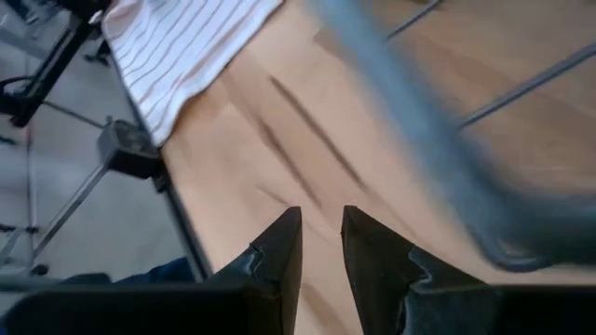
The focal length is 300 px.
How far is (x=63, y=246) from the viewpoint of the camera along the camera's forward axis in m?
1.809

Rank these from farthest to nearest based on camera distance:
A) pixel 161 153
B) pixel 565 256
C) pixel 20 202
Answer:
pixel 20 202 → pixel 161 153 → pixel 565 256

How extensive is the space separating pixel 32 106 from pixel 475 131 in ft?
2.535

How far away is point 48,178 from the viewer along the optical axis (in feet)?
7.393

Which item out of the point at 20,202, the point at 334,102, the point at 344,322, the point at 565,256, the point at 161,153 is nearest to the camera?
the point at 565,256

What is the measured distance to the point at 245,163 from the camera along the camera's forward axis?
25.6cm

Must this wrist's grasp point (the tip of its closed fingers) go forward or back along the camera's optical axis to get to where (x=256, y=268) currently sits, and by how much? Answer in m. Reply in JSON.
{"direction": "back", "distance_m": 0.048}

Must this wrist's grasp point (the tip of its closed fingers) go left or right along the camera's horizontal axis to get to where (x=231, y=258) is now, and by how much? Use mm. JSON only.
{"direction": "left", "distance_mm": 61}

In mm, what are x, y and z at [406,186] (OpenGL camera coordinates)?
(65, -12, -180)

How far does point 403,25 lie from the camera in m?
0.213

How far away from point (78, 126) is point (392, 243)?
2.737m

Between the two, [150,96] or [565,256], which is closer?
[565,256]

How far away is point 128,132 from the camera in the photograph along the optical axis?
0.305 metres

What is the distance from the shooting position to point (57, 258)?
1808mm

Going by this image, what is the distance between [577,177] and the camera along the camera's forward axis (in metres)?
0.139

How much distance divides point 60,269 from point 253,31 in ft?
6.878

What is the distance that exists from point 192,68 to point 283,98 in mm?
141

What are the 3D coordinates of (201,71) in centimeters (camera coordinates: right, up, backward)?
(-10.3, 10.2, -32.5)

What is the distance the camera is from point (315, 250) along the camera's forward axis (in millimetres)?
199

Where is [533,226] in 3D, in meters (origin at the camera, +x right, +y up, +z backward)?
(0.113, -0.029, -0.143)

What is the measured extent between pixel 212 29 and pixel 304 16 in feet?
0.408

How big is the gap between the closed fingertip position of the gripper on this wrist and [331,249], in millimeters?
92

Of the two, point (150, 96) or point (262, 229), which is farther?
point (150, 96)

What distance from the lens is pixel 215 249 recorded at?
24.4 cm

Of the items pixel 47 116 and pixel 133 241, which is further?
pixel 47 116

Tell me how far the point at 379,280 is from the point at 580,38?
0.175 metres

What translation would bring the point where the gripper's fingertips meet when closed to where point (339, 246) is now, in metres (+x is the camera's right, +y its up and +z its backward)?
(0.016, -0.032, -0.082)
